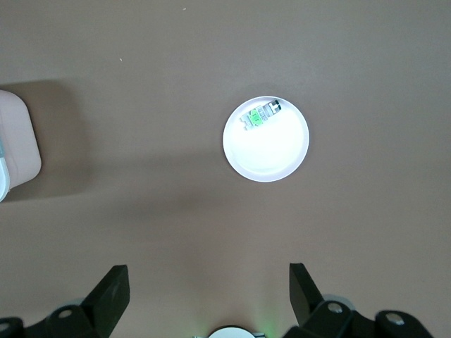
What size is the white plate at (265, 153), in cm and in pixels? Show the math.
True size ≈ 18.5 cm
Opposite edges: (227, 158), (304, 119)
Apparent size = √((304 − 227)² + (158 − 119)²) = 86 px
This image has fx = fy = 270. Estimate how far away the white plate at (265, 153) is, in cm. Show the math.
Distance from the camera = focal length × true size / apparent size = 270 × 18.5 / 86 = 58.1 cm
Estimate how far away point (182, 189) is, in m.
0.628
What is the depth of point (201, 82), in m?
0.577
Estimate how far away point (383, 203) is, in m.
0.629
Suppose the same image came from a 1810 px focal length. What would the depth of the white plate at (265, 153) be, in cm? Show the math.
Distance from the camera = focal length × true size / apparent size = 1810 × 18.5 / 86 = 389.4 cm
